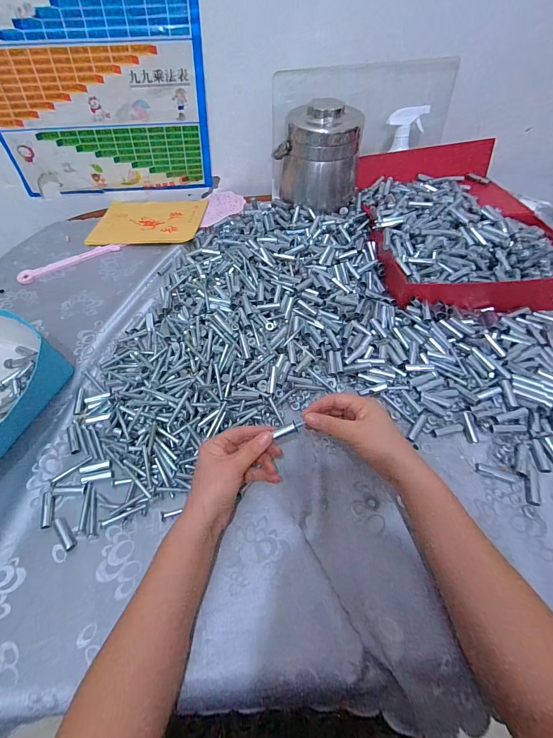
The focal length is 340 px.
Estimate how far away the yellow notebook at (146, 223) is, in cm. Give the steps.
Edges: (95, 225), (201, 222)
Physical span ≈ 25.5 cm
Apparent span = √((201 - 95)² + (225 - 222)²) = 106 px
Depth = focal length × physical span / apparent span = 340 × 25.5 / 106 = 81.8 cm
